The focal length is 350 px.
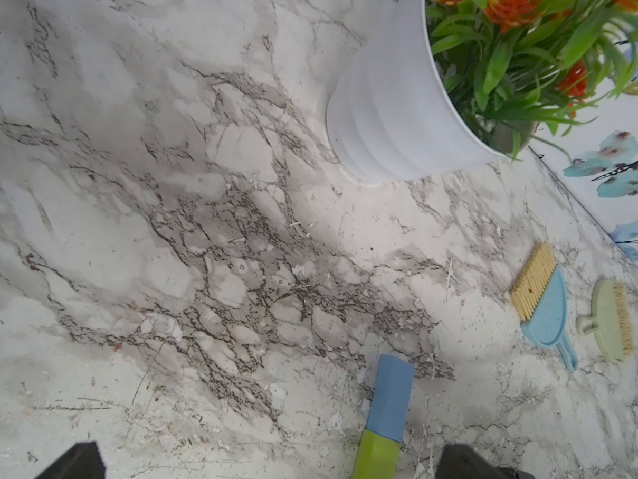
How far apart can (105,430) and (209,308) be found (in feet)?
0.292

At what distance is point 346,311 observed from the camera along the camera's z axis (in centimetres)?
30.3

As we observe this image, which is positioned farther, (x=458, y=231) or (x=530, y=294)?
(x=530, y=294)

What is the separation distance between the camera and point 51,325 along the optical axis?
0.571 feet

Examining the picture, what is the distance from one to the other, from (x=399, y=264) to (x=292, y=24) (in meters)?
0.222

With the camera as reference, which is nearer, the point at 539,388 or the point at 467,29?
the point at 467,29

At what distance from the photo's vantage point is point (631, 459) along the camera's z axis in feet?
1.942

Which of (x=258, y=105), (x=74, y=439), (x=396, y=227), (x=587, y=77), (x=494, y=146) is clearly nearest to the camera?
(x=74, y=439)

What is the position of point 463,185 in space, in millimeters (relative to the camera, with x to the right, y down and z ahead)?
(158, -55, 432)

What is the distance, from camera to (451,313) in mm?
385

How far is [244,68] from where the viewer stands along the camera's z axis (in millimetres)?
277

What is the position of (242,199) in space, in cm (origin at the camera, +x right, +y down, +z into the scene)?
(-5.7, -2.7, 25.8)

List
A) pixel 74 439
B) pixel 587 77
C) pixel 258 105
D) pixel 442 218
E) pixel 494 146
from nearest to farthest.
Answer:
1. pixel 74 439
2. pixel 587 77
3. pixel 494 146
4. pixel 258 105
5. pixel 442 218

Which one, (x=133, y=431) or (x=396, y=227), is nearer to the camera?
(x=133, y=431)

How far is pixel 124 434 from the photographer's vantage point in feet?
0.616

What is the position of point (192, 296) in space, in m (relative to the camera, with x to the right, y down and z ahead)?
(-0.084, 0.035, 0.224)

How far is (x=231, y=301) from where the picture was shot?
24.1 cm

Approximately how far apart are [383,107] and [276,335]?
167mm

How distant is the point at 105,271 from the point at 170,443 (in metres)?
0.106

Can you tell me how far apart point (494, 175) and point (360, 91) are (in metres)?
0.277

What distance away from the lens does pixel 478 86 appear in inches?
8.59

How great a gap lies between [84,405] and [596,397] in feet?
2.126

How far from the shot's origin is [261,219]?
0.872 ft
